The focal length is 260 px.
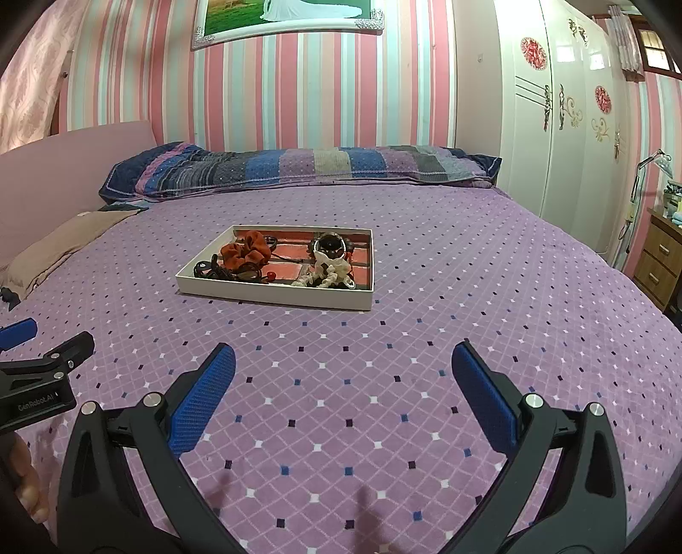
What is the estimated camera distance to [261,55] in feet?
4.244

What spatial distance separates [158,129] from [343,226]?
75.22 inches

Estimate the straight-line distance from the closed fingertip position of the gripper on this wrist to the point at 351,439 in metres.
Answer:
0.137

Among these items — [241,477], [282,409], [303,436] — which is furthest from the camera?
[282,409]

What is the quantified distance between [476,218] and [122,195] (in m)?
1.707

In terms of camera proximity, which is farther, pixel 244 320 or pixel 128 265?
pixel 128 265

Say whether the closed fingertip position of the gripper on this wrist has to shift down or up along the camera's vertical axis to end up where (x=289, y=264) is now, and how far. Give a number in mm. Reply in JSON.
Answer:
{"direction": "up", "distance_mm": 49}

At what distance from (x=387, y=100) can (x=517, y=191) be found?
1.038 meters

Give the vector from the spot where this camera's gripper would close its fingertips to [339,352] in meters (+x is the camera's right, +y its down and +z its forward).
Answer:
(-0.002, 0.060, 0.174)

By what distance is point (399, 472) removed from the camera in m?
0.171

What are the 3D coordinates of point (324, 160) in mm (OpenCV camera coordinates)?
(-74, -510, 1143)

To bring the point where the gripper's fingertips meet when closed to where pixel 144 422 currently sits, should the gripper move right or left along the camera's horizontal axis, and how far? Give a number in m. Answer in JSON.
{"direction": "left", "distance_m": 0.052}

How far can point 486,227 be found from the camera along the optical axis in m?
0.668

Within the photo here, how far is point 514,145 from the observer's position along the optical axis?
109.0 cm

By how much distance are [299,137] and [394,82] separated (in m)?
0.780

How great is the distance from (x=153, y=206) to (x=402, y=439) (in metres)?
1.325

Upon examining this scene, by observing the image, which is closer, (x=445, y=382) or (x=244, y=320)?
(x=445, y=382)

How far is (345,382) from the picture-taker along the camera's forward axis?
10.34 inches

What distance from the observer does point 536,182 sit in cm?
118.3

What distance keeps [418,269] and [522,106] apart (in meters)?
1.342

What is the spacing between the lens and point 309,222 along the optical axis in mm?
690

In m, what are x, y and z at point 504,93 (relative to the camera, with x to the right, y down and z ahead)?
(0.868, -0.946, 0.954)

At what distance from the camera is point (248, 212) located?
795mm

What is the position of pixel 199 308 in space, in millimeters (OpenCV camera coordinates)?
(-224, 59, 375)

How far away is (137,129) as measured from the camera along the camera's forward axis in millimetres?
1272

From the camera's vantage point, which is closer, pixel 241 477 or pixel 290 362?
pixel 241 477

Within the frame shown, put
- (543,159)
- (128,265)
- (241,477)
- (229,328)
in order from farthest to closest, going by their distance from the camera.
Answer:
(543,159) > (128,265) > (229,328) > (241,477)
